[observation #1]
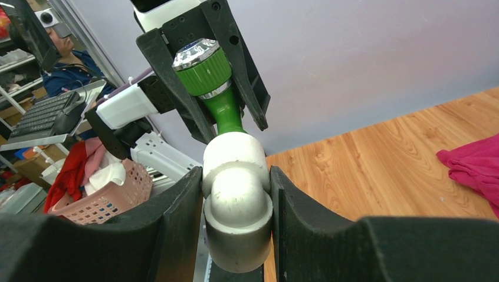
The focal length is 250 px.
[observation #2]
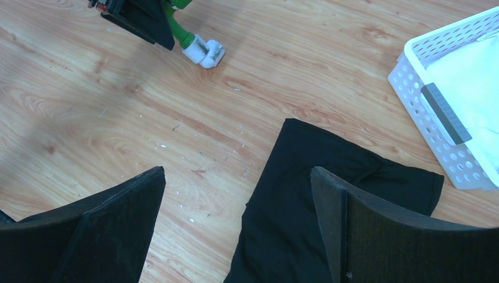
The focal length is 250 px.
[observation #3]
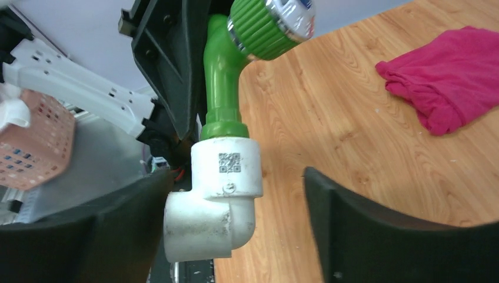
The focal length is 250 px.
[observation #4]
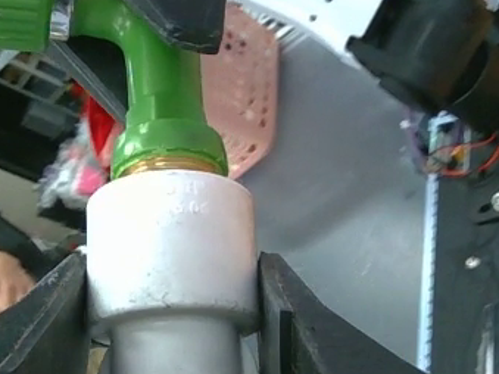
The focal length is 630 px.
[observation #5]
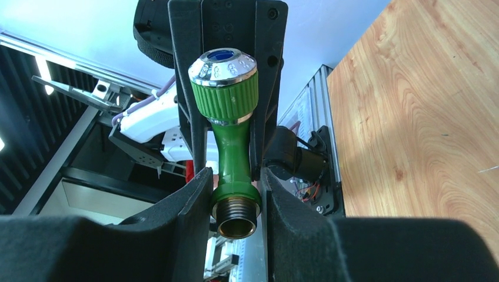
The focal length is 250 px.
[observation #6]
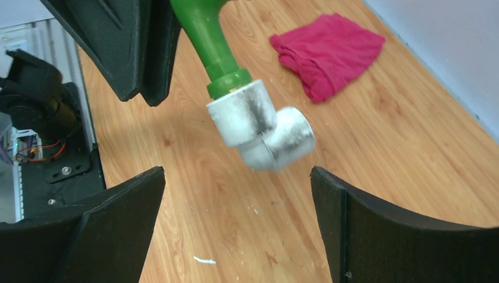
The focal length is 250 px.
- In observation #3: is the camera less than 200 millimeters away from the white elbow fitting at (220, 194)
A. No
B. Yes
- B.
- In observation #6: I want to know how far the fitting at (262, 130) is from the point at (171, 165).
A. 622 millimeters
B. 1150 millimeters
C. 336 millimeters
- C.
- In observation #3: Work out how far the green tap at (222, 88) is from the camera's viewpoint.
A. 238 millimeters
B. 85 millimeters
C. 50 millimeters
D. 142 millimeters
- D.
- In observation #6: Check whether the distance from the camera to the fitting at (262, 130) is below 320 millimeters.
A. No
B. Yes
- B.
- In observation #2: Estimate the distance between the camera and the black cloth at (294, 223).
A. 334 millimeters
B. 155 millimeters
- A.
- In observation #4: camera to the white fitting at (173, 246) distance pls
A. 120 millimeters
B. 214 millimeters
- A.
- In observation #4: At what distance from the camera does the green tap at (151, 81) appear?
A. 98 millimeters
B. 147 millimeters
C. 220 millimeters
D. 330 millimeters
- B.
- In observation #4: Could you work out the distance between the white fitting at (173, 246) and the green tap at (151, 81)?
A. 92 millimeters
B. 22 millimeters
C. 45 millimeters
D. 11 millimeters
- C.
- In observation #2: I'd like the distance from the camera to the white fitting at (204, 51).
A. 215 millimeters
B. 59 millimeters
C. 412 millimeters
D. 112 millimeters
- C.
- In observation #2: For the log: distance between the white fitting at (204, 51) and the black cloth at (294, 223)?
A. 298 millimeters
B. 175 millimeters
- A.
